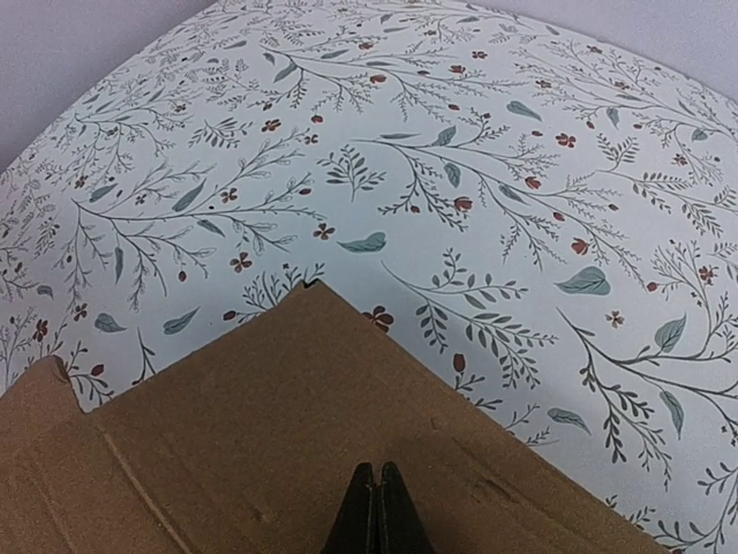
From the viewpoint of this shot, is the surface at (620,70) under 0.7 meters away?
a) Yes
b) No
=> a
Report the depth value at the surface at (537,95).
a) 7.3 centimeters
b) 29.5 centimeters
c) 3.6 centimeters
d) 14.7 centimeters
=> b
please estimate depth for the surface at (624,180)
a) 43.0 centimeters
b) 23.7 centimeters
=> b
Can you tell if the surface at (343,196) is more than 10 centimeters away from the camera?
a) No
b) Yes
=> b
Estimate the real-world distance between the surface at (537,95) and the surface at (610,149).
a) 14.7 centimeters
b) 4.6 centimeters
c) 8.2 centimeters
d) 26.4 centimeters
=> c
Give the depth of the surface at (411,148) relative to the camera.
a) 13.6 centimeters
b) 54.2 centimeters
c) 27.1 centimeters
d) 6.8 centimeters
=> c
